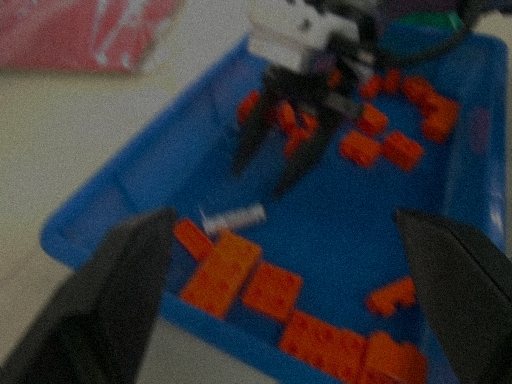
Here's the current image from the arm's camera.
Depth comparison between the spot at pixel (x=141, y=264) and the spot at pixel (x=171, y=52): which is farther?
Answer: The spot at pixel (x=171, y=52)
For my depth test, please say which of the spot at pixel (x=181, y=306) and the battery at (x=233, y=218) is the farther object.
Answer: The battery at (x=233, y=218)
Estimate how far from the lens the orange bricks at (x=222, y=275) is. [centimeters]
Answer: 20.4cm
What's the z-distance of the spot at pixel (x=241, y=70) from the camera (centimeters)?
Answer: 31.2cm
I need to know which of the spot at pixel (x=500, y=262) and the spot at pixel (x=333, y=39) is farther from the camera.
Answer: The spot at pixel (x=333, y=39)
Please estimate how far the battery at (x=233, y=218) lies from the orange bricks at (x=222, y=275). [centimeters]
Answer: 4.6cm
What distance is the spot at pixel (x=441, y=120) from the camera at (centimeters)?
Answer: 28.7cm
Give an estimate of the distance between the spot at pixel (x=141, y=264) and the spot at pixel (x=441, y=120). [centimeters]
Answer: 30.1cm
